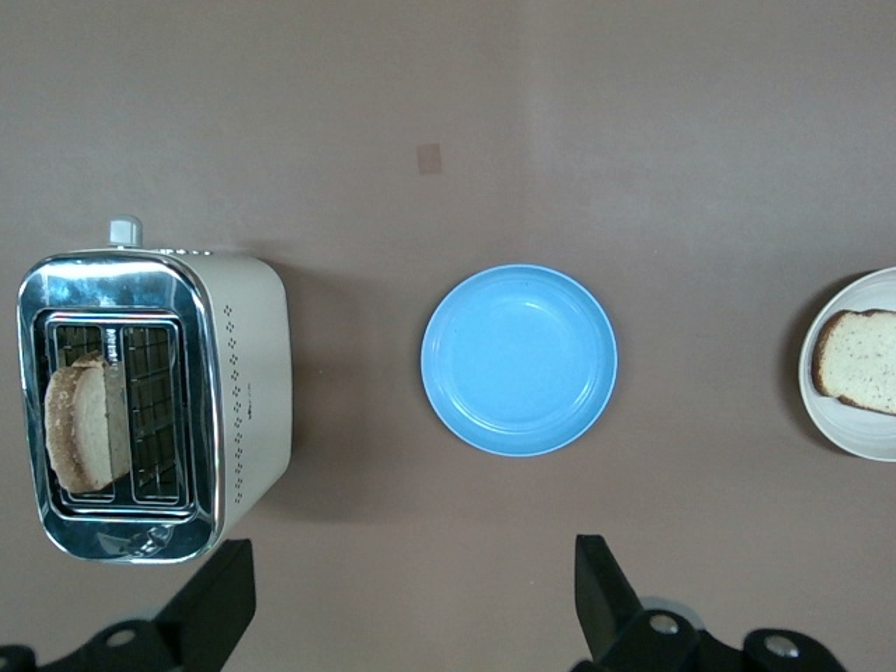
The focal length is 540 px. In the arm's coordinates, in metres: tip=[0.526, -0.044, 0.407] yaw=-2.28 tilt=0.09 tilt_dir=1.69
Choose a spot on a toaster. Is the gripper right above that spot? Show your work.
Toaster: at (188, 325)
Where the gripper would land: (466, 341)
Offset right in the image ~ -0.199 m
Offset up in the image ~ 0.040 m
Image right, in the arm's axes = (cos(yaw), sin(yaw)) = (cos(-2.28), sin(-2.28)) = (-0.651, -0.759)
Image up, in the arm's axes = (-sin(yaw), cos(yaw)) = (0.759, -0.651)
Move = offset right * image right + offset up * image up = -0.199 * (-0.651, -0.759) + 0.040 * (0.759, -0.651) = (0.160, 0.125) m
Target = tip + move = (0.526, -0.044) + (0.160, 0.125) = (0.686, 0.081) m
Length of the move = sqrt(0.160**2 + 0.125**2) = 0.203 m
Lined up (within 0.02 m)? 0.203 >= 0.02, so no
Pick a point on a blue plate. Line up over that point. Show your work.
Blue plate: at (518, 357)
Where the gripper would land: (466, 341)
Offset right in the image ~ 0.054 m
Offset up in the image ~ -0.018 m
Image right, in the arm's axes = (cos(yaw), sin(yaw)) = (cos(-2.28), sin(-2.28)) = (-0.651, -0.759)
Image up, in the arm's axes = (-sin(yaw), cos(yaw)) = (0.759, -0.651)
Move = offset right * image right + offset up * image up = 0.054 * (-0.651, -0.759) + (-0.018) * (0.759, -0.651) = (-0.049, -0.029) m
Target = tip + move = (0.526, -0.044) + (-0.049, -0.029) = (0.477, -0.073) m
Length of the move = sqrt((-0.049)**2 + (-0.029)**2) = 0.057 m
Lined up before the move (within 0.02 m)? 0.057 >= 0.02, so no
